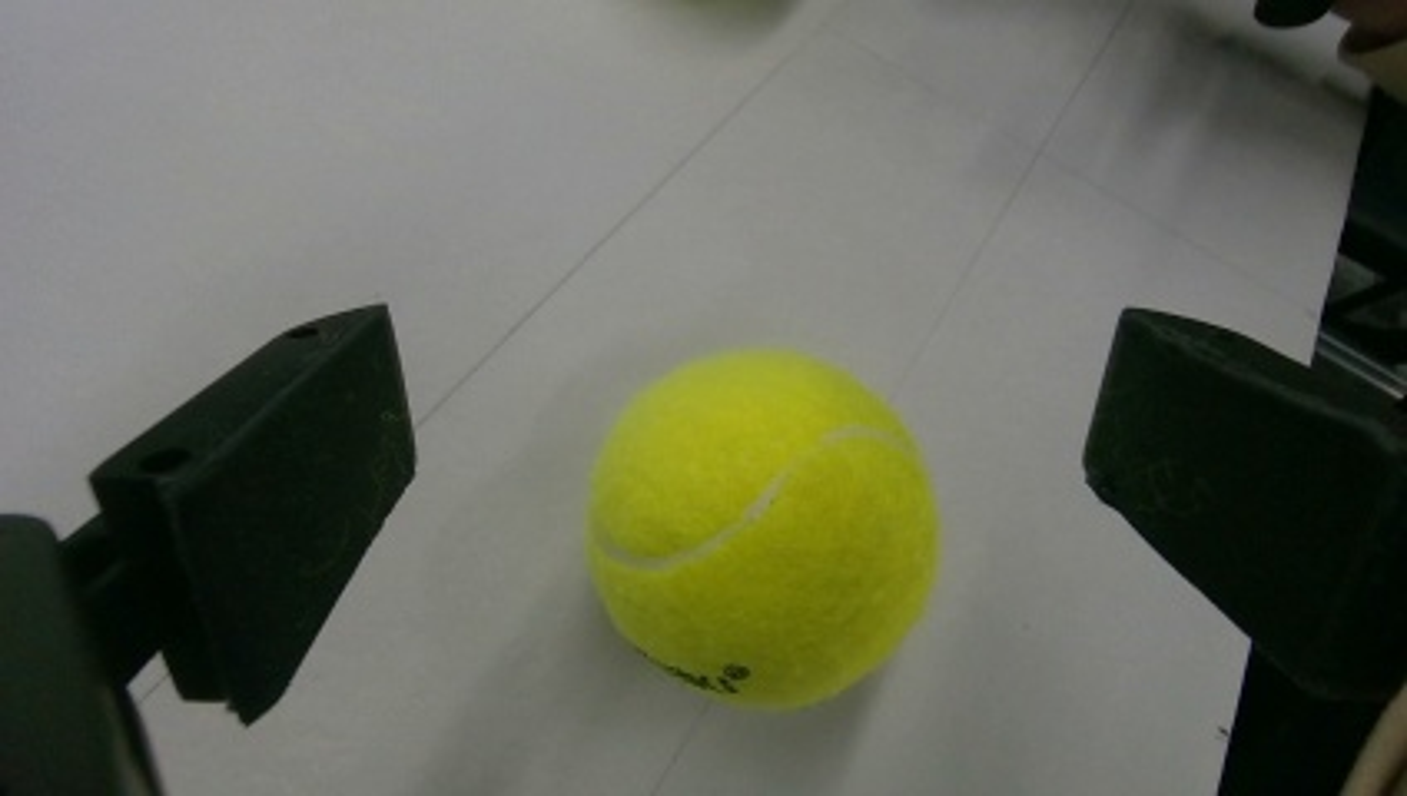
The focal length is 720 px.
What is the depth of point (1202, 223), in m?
0.255
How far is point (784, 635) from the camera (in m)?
0.112
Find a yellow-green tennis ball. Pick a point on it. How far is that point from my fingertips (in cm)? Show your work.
Where the fingertips would meet: at (734, 366), depth ~ 10.8 cm
Yellow-green tennis ball: at (764, 529), depth ~ 11.1 cm
Ahead = object depth - fingertip depth = 11.1 - 10.8 = 0.3 cm
Right of the fingertips ~ 0.5 cm
Down from the fingertips ~ 2.5 cm
Distance = sqrt(ahead**2 + right**2 + down**2) = sqrt(0.3**2 + 0.5**2 + 2.5**2) = 2.6 cm
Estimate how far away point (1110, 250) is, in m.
0.241
